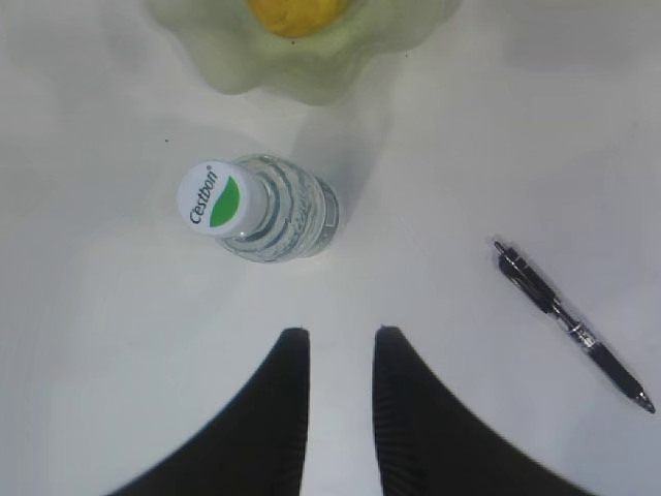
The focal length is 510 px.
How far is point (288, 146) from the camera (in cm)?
38.5
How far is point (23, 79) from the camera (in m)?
0.43
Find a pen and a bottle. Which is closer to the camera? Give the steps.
Pen: at (512, 266), depth ~ 34.9 cm
Bottle: at (266, 211), depth ~ 22.2 cm
Compare the depths: 22.2 < 34.9
Closer to the camera: bottle
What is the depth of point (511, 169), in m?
0.36
